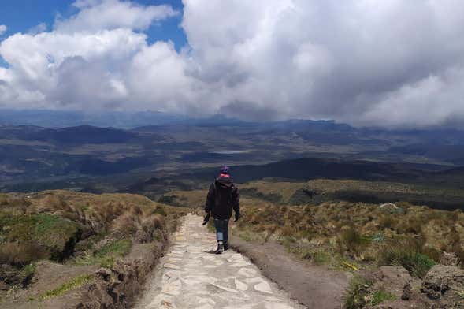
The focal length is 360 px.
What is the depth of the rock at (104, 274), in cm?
696.9
